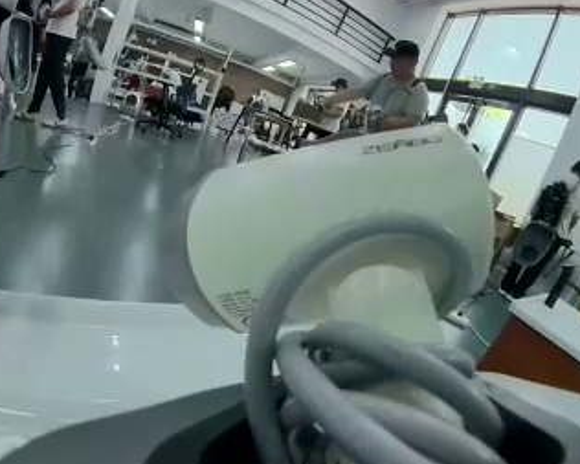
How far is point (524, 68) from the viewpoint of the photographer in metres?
2.980

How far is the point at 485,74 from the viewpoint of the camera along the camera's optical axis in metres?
3.632

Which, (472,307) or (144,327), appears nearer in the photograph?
(144,327)

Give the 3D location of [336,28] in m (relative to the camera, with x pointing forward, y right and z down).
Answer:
(5.138, 0.725, -4.330)

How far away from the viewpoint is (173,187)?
2.100 m

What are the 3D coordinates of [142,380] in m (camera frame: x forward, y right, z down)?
(0.210, -0.125, 0.115)

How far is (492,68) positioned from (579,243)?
11.224 ft

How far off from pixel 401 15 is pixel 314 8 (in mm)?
2208

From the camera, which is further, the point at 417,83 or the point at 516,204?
the point at 516,204

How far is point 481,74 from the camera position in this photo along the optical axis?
12.148 ft

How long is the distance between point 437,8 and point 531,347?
6.722 m

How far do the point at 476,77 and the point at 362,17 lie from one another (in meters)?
2.944

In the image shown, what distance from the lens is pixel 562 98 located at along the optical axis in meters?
2.394

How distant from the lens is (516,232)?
100.83 inches

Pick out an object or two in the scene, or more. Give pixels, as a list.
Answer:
- counter [37, 362]

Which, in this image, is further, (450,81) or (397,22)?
(397,22)

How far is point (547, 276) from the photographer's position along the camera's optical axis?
2202 millimetres

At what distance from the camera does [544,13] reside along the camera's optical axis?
2571 millimetres
